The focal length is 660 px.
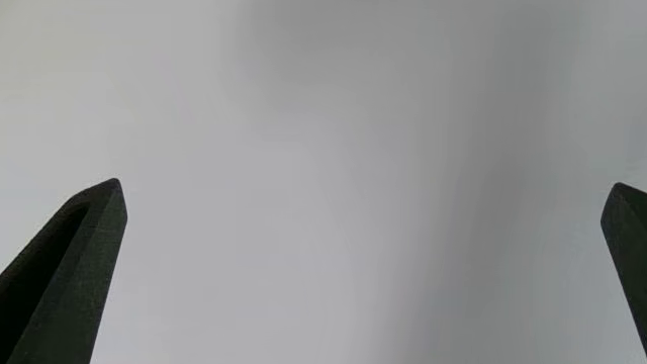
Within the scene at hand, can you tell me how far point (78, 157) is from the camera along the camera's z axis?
336mm

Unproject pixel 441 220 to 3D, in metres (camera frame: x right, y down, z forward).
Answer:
(0.065, 0.022, 0.365)

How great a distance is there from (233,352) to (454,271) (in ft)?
0.426

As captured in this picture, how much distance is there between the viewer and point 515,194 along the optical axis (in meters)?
0.374

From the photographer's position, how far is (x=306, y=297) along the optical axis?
350 mm

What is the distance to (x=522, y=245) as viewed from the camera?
1.221ft

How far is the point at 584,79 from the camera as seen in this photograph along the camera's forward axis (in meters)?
0.386

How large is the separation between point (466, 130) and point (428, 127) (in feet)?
0.073

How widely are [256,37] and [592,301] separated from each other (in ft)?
0.793

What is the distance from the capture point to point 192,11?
0.351 meters

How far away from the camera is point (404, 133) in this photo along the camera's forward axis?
1.200ft

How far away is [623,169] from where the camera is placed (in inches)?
15.17

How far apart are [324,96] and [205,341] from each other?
146 mm

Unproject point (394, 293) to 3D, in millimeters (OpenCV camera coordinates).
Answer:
(39, 62, 358)

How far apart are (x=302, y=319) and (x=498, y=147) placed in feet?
0.480

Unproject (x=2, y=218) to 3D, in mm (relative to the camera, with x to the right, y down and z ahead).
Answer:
(-164, 19, 327)

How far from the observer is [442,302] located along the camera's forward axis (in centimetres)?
36.2
